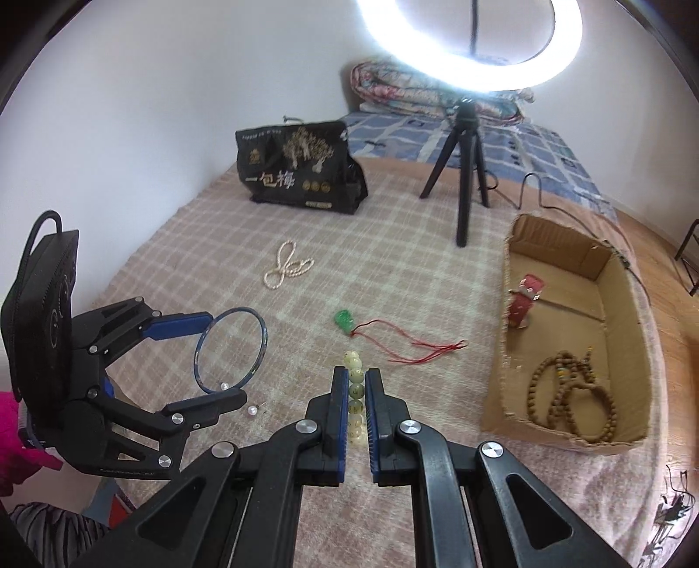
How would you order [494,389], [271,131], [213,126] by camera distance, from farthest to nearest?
[213,126] → [271,131] → [494,389]

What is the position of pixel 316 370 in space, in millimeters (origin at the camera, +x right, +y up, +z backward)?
(-33, -64, -249)

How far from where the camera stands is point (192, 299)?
328 mm

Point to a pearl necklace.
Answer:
[286, 264]

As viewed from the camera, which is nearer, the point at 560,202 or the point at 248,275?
the point at 248,275

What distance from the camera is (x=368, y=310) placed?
286 mm

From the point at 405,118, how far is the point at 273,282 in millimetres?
917

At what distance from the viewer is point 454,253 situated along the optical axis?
331mm

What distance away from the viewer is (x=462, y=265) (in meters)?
0.315

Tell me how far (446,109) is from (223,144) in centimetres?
85.6

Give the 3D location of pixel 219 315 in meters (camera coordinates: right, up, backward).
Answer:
(-0.157, -0.014, -0.294)

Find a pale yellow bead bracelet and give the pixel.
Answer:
(355, 372)

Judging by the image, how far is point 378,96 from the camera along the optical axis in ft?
2.875

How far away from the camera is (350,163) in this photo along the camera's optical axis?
1.158 feet

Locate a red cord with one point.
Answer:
[418, 342]

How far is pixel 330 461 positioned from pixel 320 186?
39.2 centimetres

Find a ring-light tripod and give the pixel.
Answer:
[465, 175]

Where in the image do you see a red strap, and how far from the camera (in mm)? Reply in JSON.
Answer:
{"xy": [524, 297], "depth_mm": 209}

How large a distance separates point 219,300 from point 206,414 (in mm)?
222

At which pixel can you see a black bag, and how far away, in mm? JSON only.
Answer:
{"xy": [299, 175], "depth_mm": 397}

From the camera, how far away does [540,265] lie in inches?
11.55

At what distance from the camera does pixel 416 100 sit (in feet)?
2.762

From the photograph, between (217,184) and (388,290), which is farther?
(217,184)
